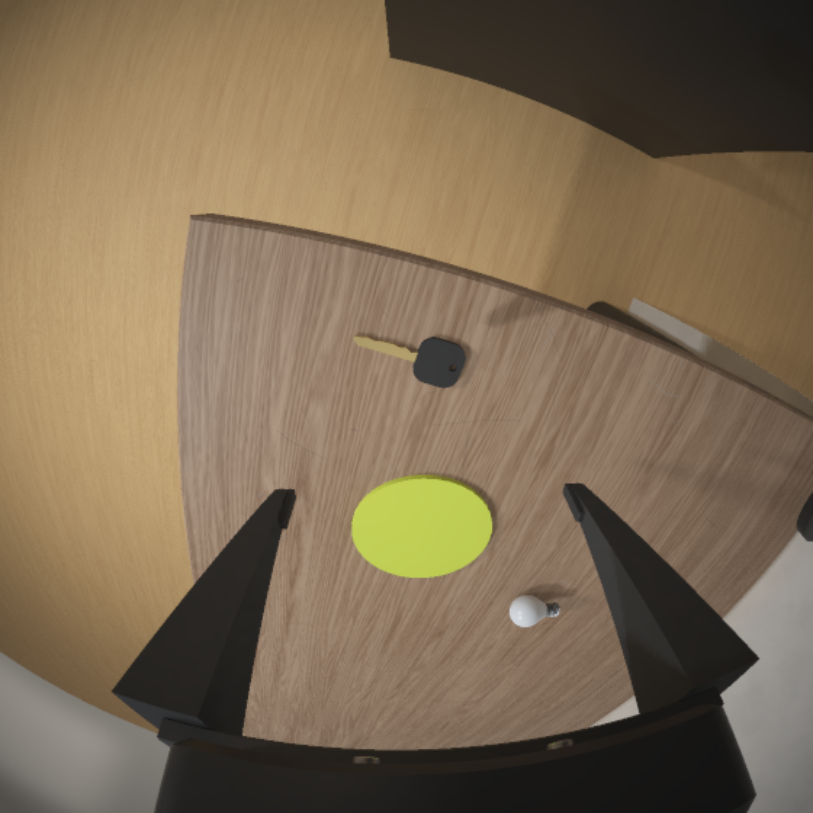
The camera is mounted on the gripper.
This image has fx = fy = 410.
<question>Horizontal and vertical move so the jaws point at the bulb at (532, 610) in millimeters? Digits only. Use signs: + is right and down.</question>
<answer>(88, 175)</answer>
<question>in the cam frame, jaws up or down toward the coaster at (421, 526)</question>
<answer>down</answer>
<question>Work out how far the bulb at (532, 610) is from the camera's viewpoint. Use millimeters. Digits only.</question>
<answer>278</answer>
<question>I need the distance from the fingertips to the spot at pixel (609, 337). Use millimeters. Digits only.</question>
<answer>136</answer>
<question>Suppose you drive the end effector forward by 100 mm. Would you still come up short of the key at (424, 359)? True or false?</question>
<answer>false</answer>
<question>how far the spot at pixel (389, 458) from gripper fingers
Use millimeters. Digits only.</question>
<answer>95</answer>
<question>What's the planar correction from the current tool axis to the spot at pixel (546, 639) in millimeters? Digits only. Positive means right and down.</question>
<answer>(127, 264)</answer>
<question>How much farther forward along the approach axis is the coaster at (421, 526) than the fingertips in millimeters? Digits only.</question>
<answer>78</answer>
